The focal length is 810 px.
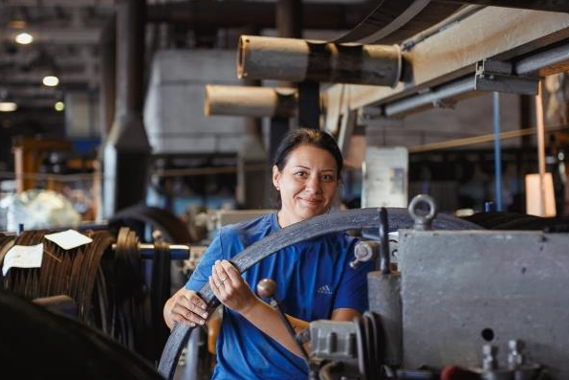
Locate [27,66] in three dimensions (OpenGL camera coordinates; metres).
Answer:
(-5.63, 2.70, -17.73)

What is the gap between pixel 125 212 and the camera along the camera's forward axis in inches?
218

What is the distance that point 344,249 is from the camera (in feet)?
6.84

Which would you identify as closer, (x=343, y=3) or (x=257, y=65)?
(x=257, y=65)

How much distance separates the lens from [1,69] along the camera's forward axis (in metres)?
21.6

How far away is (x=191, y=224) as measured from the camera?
8453 mm

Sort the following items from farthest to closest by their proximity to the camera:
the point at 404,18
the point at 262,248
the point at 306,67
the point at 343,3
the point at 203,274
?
1. the point at 343,3
2. the point at 306,67
3. the point at 404,18
4. the point at 203,274
5. the point at 262,248

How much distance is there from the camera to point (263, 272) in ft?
6.78

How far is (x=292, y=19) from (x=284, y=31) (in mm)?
137

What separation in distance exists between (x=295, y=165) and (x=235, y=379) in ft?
1.85

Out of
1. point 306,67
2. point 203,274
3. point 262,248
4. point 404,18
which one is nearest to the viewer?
point 262,248

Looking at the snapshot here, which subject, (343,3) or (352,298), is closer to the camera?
(352,298)

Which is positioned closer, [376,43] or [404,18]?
[404,18]

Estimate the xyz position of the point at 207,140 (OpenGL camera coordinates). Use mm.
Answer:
(-1245, 799, -12988)

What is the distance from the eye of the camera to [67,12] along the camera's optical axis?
20778mm

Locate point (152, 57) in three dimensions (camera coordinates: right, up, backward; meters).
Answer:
(-2.21, 2.21, -13.57)

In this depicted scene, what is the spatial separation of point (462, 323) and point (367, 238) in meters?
0.76

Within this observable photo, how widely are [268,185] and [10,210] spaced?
9.60ft

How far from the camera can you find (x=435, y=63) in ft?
9.29

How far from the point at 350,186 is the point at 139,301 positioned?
6.87m

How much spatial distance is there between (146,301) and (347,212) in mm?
2503

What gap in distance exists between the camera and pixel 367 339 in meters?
1.28

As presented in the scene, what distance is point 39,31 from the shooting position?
1567 cm
